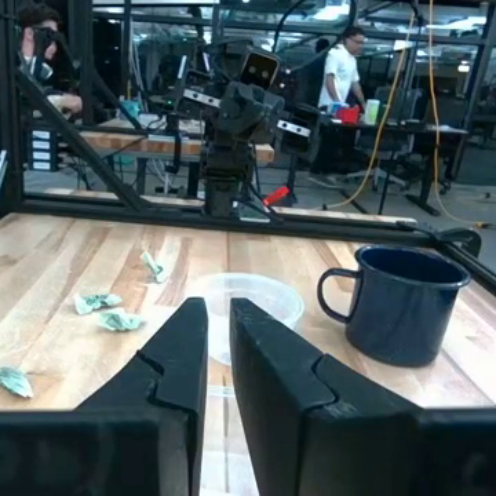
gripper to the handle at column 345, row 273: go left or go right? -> right
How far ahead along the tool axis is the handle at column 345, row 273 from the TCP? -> ~0.319 m
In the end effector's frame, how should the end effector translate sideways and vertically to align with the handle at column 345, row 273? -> right 0.150 m, down 0.127 m
